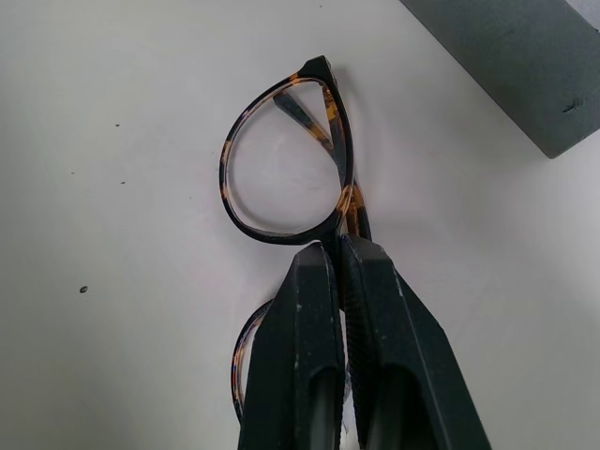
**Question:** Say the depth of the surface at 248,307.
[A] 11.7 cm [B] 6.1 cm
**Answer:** A

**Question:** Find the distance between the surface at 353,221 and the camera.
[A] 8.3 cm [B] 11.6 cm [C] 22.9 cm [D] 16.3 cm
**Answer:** B

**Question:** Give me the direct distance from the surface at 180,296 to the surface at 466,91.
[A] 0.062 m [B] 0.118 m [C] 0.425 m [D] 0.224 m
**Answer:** B

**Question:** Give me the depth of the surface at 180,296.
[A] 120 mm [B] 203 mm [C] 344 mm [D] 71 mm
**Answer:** A

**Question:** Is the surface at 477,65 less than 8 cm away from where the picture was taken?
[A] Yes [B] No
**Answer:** B

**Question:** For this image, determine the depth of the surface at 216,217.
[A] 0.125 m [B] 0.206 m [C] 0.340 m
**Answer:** A

